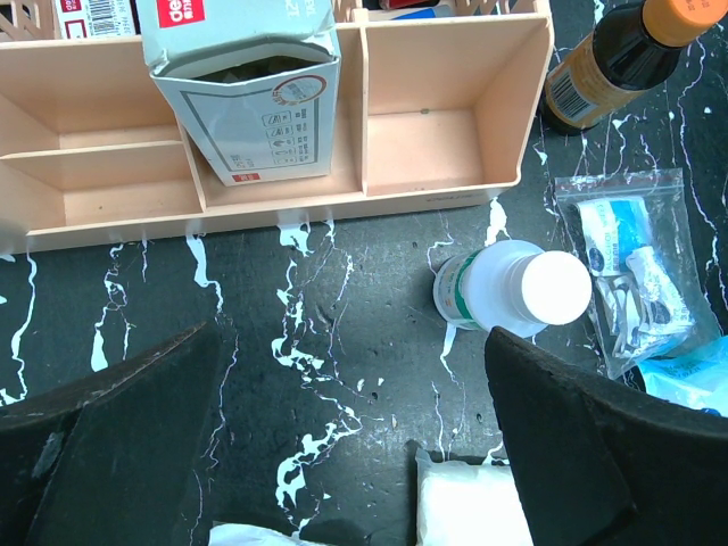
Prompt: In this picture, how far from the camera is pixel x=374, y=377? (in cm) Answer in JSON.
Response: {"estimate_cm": 25.9}

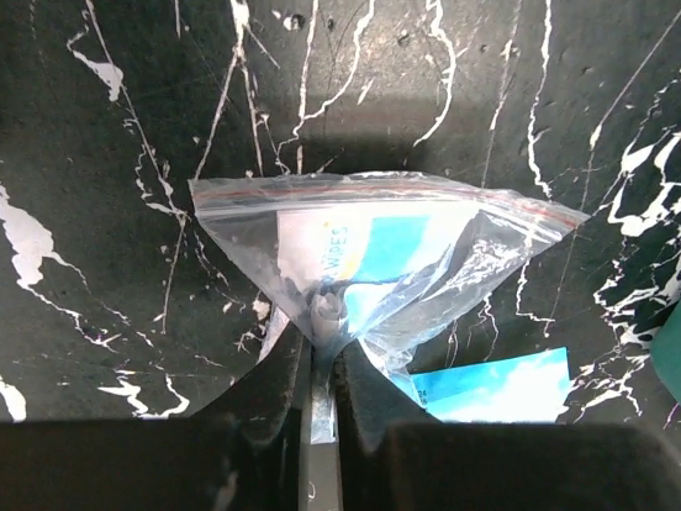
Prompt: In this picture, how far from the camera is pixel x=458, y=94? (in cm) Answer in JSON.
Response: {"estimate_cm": 12.1}

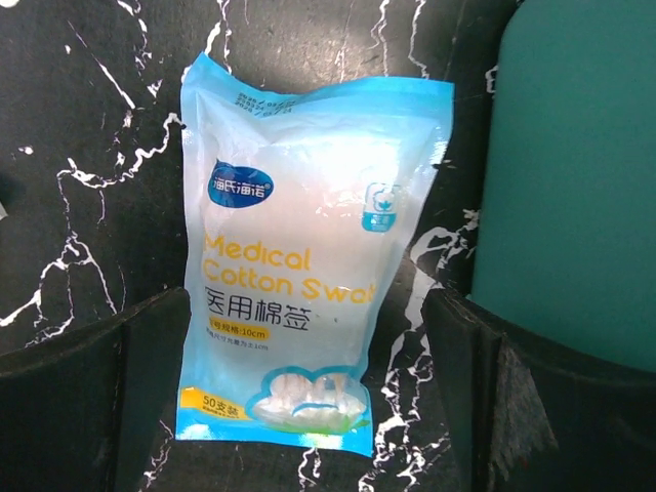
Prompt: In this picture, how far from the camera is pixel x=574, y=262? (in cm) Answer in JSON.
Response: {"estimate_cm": 10.8}

